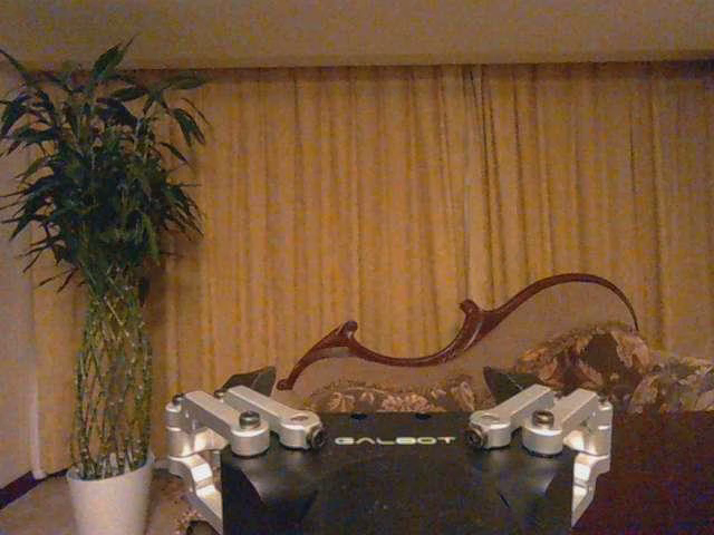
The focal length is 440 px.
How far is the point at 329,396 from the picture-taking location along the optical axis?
5.737ft

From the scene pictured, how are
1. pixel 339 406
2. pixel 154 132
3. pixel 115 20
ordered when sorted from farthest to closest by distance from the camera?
1. pixel 154 132
2. pixel 115 20
3. pixel 339 406

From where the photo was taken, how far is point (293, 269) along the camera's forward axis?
255.1cm

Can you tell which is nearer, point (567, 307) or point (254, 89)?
point (567, 307)

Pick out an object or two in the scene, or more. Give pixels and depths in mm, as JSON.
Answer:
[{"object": "white pot", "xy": [109, 495], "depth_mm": 1734}, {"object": "gold curtains", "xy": [446, 200], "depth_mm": 2574}]

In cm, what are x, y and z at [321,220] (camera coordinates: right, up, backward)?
(-21.7, 30.2, -255.4)

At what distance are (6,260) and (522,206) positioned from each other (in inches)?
113.25

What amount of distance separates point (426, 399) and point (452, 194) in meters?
1.289

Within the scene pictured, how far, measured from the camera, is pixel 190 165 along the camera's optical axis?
252.3cm

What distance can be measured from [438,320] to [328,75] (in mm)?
1587

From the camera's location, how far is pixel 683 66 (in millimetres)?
2679

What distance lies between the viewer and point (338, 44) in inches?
89.76

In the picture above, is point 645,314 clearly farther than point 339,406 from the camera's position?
Yes

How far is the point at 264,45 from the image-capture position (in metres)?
2.248

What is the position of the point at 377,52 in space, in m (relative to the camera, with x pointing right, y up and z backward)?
(0.101, 1.207, -2.405)

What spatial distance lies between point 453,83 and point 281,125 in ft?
3.435

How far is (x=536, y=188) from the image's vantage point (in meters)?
2.621

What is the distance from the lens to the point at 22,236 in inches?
92.80
